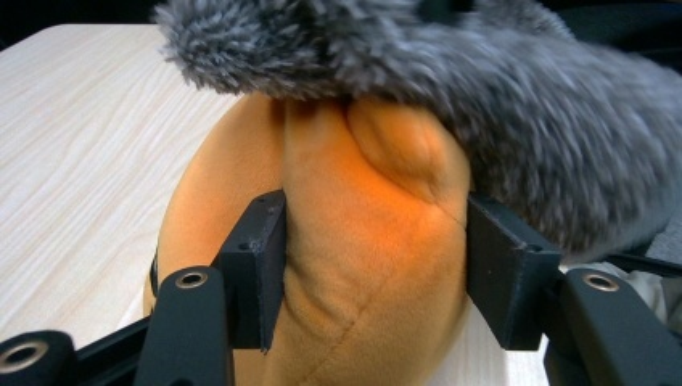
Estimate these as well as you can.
1. Please determine whether pixel (147,356) is closer to the camera than pixel (571,58).
yes
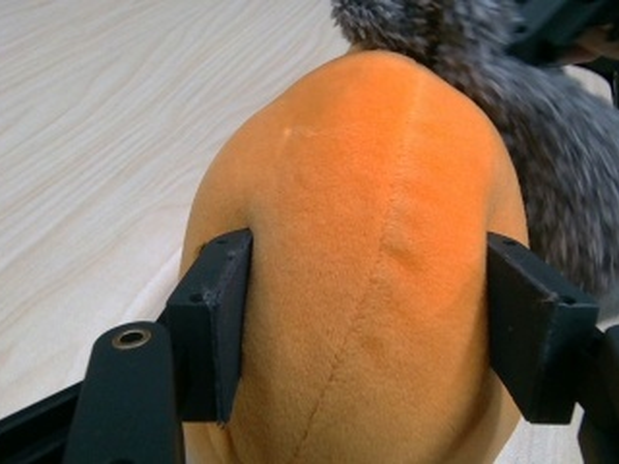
2. Please determine whether pixel (107,298) is closer to the camera than pixel (383,325).
no
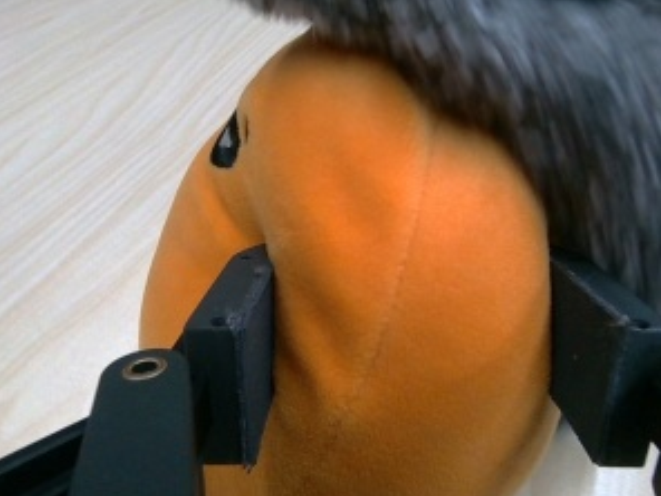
3. Please determine whether pixel (644,253) is closer to the camera than pixel (103,271).
yes
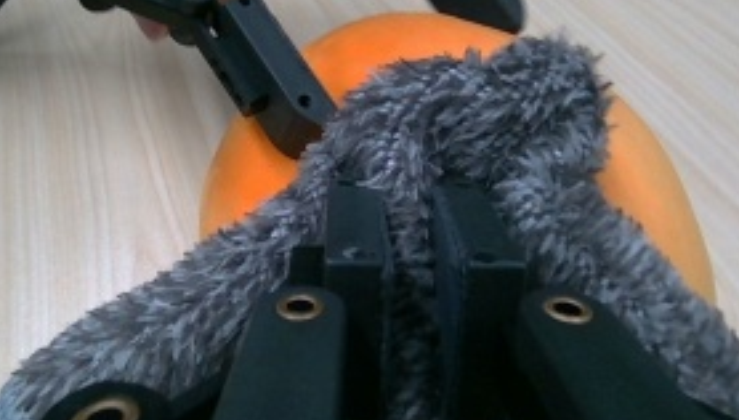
4. Please determine whether pixel (711,1) is closer to the camera than pixel (190,30).
no
